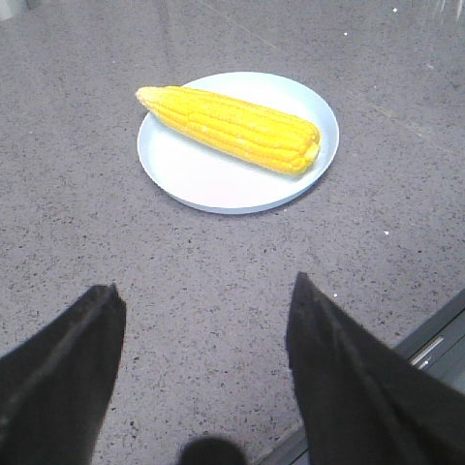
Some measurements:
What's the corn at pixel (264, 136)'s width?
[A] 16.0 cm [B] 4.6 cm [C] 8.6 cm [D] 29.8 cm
[B] 4.6 cm
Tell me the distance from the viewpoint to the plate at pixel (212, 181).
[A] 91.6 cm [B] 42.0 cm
[B] 42.0 cm
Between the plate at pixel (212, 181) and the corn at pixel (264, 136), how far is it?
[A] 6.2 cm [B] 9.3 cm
[A] 6.2 cm
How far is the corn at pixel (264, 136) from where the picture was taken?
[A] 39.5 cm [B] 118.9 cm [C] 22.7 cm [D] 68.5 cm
[A] 39.5 cm
